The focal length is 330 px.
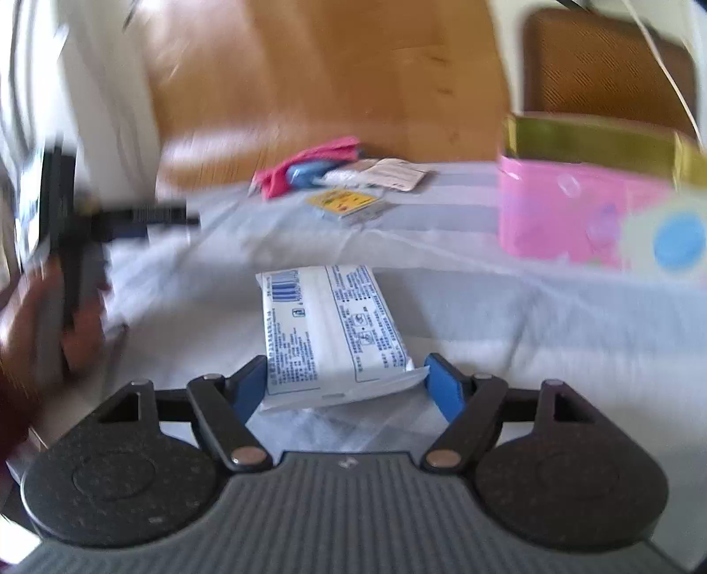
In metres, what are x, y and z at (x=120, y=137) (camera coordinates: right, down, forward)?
(-0.599, -0.393, 0.651)

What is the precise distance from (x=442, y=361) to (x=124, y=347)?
22.3cm

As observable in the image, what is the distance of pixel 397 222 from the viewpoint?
277 millimetres

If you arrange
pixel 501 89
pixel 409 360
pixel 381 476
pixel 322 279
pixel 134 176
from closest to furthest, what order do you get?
pixel 381 476
pixel 409 360
pixel 322 279
pixel 501 89
pixel 134 176

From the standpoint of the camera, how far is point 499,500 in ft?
0.140

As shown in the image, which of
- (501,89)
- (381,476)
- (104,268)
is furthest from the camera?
(501,89)

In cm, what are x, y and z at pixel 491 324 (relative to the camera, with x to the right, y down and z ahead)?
(7.7, 2.1, 16.5)

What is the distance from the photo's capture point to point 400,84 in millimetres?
456

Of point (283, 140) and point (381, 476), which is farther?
point (283, 140)

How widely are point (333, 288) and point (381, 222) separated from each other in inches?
5.04

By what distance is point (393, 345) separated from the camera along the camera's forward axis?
0.461 feet

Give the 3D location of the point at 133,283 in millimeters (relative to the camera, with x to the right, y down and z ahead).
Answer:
(-216, -2, 281)

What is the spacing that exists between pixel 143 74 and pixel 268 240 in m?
0.665

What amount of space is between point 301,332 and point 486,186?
0.902ft

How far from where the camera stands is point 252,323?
0.202 m

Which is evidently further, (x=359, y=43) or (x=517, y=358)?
(x=359, y=43)

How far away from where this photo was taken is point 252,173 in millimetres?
573

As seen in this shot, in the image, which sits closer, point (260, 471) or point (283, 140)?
point (260, 471)

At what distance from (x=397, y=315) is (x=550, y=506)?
15.0cm

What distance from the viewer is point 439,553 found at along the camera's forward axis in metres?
0.034

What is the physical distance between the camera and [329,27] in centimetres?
41.6

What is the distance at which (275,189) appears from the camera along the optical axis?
413 millimetres

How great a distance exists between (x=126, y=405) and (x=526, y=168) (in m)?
0.233
